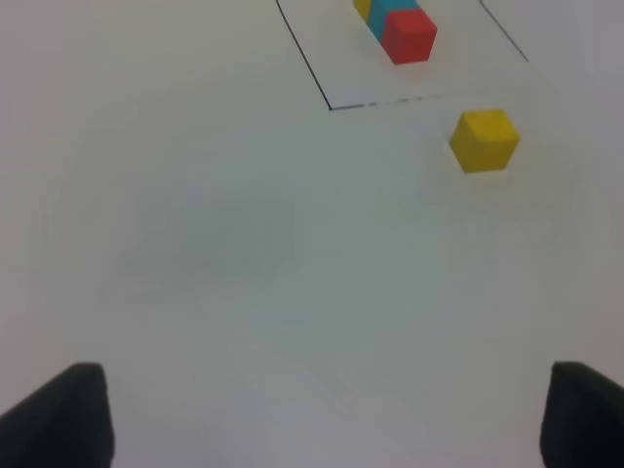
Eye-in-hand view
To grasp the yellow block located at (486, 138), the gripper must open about 0.059 meters.
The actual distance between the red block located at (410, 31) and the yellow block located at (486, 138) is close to 0.160 meters.
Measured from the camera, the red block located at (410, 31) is 0.584 meters away.
